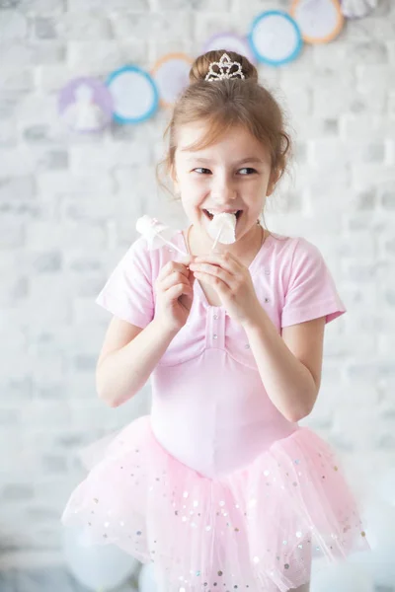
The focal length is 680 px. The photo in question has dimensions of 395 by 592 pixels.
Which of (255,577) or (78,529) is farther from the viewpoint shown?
(78,529)

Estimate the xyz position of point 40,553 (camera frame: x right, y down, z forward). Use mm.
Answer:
(-503, 826, 2170)

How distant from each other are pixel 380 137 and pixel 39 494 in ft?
5.01

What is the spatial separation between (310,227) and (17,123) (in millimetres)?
917

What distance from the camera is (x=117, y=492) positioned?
1.14 metres

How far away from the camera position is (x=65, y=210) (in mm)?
2004

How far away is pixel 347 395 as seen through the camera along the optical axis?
211cm

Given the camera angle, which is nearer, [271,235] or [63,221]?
[271,235]

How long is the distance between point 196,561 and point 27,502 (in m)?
1.24

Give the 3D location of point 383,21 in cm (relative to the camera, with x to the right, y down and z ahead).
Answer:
(54, -80, 196)

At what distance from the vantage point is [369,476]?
2.04 metres

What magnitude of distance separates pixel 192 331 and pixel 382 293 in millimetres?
1097

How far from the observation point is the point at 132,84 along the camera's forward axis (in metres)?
1.94

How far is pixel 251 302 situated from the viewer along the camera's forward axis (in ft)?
3.29

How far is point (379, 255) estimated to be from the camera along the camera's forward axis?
6.76 ft

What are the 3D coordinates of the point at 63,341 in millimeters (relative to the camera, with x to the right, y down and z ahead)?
(-408, 140, 2062)

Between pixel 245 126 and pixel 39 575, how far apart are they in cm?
164

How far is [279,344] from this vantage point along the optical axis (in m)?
1.03

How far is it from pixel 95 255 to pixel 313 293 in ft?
3.38

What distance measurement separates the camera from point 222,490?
3.67 feet

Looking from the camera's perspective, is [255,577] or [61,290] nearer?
[255,577]
